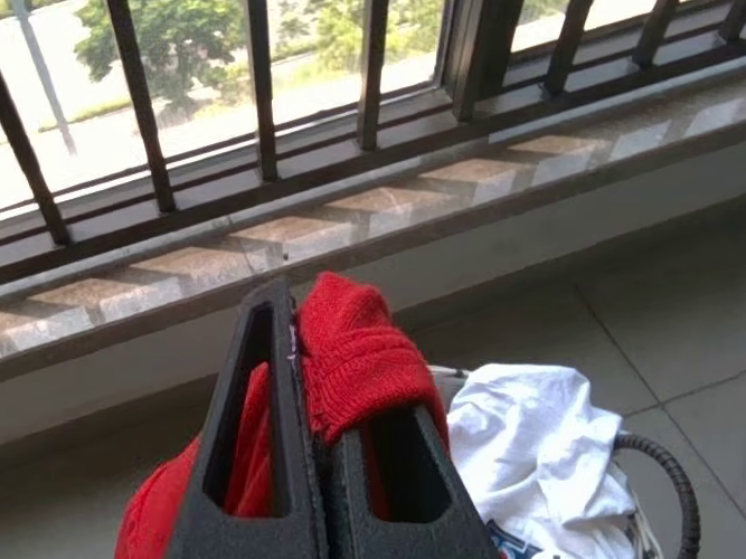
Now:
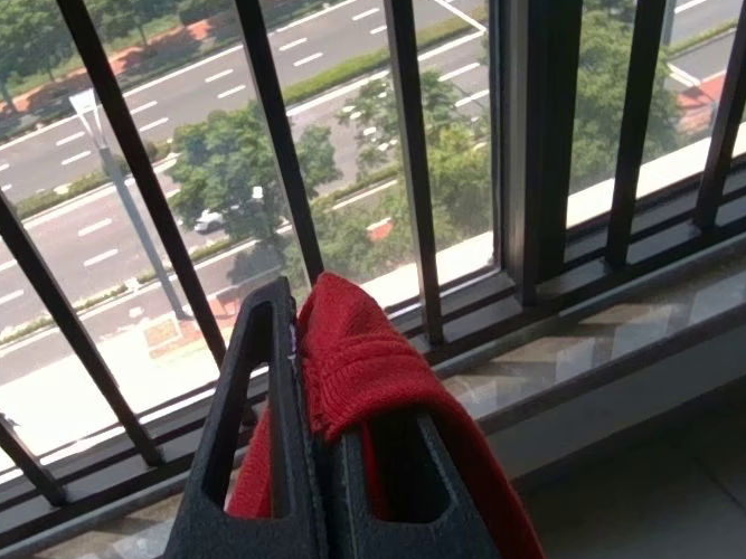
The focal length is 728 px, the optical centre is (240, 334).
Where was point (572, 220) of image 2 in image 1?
[517, 47]
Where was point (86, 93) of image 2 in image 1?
out of view
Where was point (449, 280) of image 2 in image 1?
[390, 90]
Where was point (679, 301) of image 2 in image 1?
[605, 138]
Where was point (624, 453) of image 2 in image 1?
[524, 291]
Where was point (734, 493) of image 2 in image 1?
[615, 334]
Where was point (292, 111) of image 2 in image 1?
out of view
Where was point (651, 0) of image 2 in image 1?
out of view
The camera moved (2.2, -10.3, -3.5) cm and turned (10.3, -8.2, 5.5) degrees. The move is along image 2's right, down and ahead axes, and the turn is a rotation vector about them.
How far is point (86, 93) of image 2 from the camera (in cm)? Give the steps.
Match in image 1: out of view, so can't triangulate
Depth by eye ≈ 62.4 cm
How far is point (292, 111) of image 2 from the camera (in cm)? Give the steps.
Match in image 1: out of view, so can't triangulate
Depth by eye ≈ 69.8 cm
